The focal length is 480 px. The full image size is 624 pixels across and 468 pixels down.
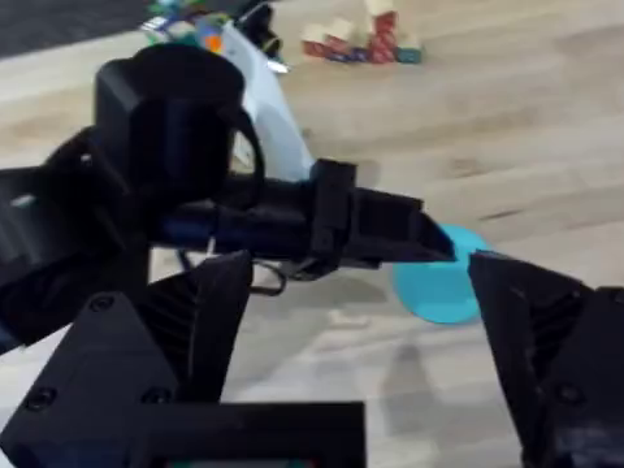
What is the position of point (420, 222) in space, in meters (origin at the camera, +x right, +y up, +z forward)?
(0.073, 0.008, 0.316)

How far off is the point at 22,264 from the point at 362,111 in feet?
1.540

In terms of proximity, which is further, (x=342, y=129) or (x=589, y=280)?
(x=342, y=129)

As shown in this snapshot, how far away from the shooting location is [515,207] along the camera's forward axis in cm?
54.0

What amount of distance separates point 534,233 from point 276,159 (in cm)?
34.2

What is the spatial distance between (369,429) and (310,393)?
0.074m

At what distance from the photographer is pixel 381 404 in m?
0.497

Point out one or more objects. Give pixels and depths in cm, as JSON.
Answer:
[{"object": "plate", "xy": [449, 289], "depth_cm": 51.8}]

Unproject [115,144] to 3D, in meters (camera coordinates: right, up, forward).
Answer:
(-0.103, 0.047, 0.261)

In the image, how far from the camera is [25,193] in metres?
0.269

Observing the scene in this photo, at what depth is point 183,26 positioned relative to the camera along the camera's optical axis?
2.460ft

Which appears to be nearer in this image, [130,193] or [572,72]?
[130,193]

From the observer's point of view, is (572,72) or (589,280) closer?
(589,280)

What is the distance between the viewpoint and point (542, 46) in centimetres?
60.9

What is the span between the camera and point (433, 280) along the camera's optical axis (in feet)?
1.725

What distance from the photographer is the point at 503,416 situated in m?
0.467

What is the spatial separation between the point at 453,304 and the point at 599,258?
6.75 inches

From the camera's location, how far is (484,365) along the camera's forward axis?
0.487m
